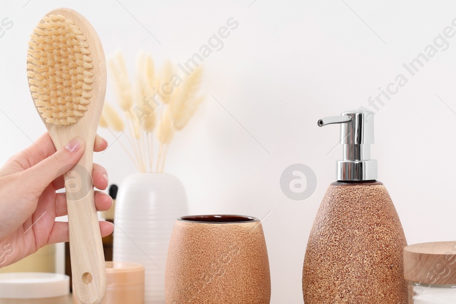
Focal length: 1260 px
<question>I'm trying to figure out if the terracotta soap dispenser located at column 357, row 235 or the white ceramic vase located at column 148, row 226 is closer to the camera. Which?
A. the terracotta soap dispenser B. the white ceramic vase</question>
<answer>A.</answer>
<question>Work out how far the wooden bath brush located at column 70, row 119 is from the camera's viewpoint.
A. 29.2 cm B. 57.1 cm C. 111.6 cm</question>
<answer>C.</answer>
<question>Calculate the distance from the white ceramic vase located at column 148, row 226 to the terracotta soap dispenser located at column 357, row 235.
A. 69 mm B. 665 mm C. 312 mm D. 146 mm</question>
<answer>C.</answer>
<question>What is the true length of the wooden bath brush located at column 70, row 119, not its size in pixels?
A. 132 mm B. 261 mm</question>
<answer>B.</answer>
